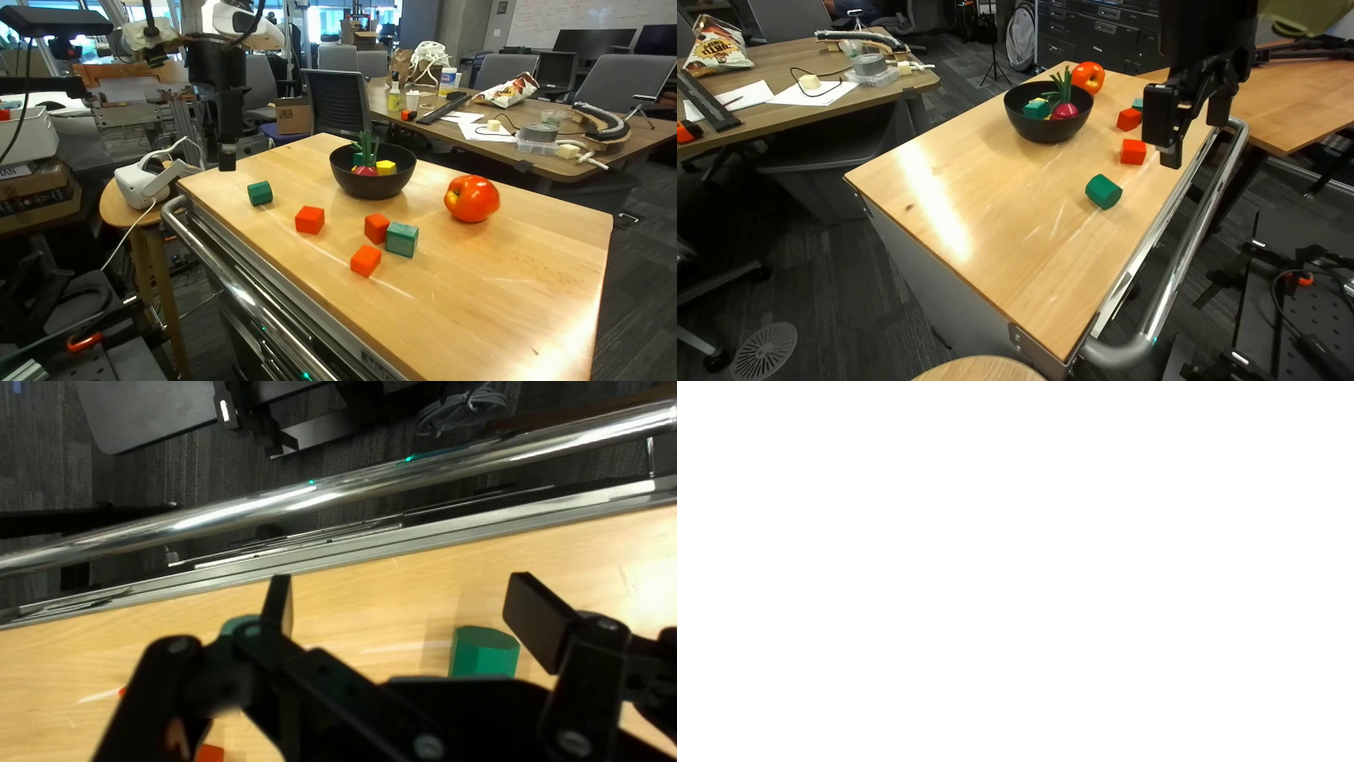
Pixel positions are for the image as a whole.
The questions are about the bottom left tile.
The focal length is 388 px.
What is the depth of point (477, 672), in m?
0.234
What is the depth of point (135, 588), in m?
0.330
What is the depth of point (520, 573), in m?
0.155
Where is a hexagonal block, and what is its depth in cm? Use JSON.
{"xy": [484, 653], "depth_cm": 23.1}
